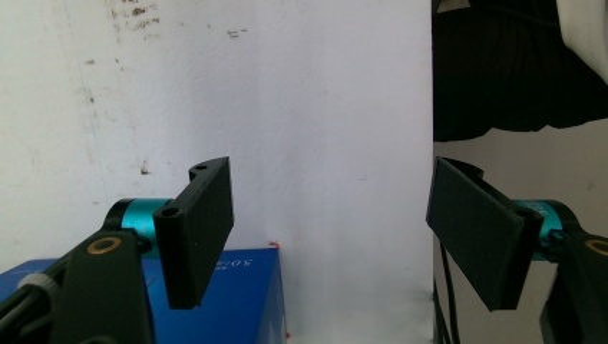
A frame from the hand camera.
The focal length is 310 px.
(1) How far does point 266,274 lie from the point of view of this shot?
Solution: approx. 24.5 centimetres
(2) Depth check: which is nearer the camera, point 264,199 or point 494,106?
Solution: point 264,199
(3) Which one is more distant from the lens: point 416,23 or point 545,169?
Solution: point 545,169
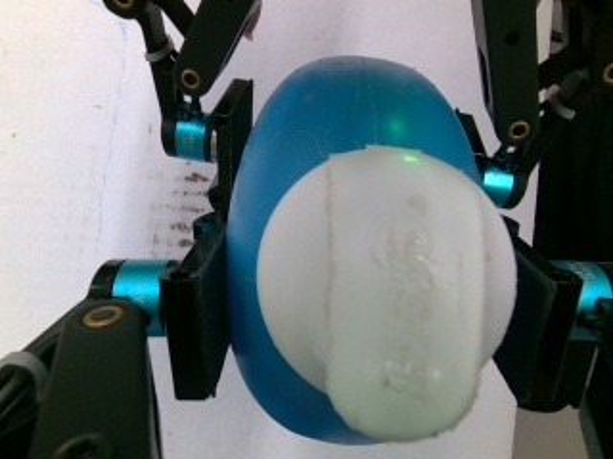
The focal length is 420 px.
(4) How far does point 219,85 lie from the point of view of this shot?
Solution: approx. 29.3 centimetres
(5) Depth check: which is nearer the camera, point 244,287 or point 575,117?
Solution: point 244,287
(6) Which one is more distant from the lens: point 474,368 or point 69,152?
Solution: point 69,152
